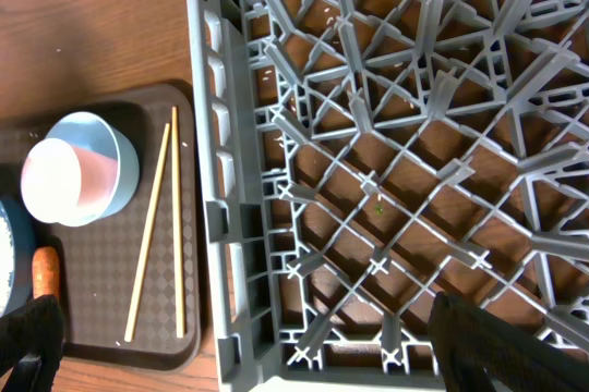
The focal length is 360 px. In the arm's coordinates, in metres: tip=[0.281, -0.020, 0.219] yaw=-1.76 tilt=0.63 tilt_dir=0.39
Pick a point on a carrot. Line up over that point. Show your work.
Carrot: at (46, 259)
Where the gripper would land: (349, 256)
Gap right in the image: about -0.340 m
Gap up in the image: about -0.016 m
Image right, in the arm's axes = (cos(yaw), sin(yaw)) = (cos(-1.76), sin(-1.76)) = (-0.188, -0.982)
Image up, in the arm's axes = (-sin(yaw), cos(yaw)) = (0.982, -0.188)
Move = gap right * image right + gap up * image up = -0.340 * (-0.188, -0.982) + (-0.016) * (0.982, -0.188) = (0.048, 0.337) m
Goal = tip + move = (0.281, -0.020) + (0.048, 0.337) = (0.329, 0.317) m
Length of the move = sqrt(0.048^2 + 0.337^2) = 0.340 m
Lined up to begin with (within 0.02 m)? 0.340 >= 0.02, so no
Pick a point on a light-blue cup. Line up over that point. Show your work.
Light-blue cup: at (82, 129)
Where the gripper would land: (349, 256)
Gap right in the image: about -0.272 m
Gap up in the image: about 0.128 m
Image right, in the arm's axes = (cos(yaw), sin(yaw)) = (cos(-1.76), sin(-1.76)) = (-0.188, -0.982)
Image up, in the arm's axes = (-sin(yaw), cos(yaw)) = (0.982, -0.188)
Move = gap right * image right + gap up * image up = -0.272 * (-0.188, -0.982) + 0.128 * (0.982, -0.188) = (0.177, 0.243) m
Goal = tip + move = (0.281, -0.020) + (0.177, 0.243) = (0.458, 0.223) m
Length of the move = sqrt(0.177^2 + 0.243^2) = 0.301 m
Lined up to begin with (within 0.02 m)? 0.301 >= 0.02, so no
